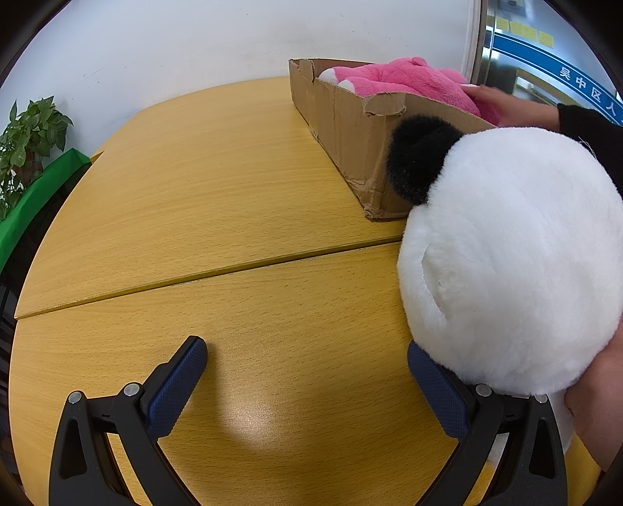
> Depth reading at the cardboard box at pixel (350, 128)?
13.9 cm
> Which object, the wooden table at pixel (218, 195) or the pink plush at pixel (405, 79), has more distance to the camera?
The pink plush
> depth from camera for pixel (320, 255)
14.6 cm
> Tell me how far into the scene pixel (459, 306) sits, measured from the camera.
7.0 cm
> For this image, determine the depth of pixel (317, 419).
9.0 cm
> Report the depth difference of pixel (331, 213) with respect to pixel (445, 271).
9.3 cm
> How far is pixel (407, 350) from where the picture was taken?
10.8 cm
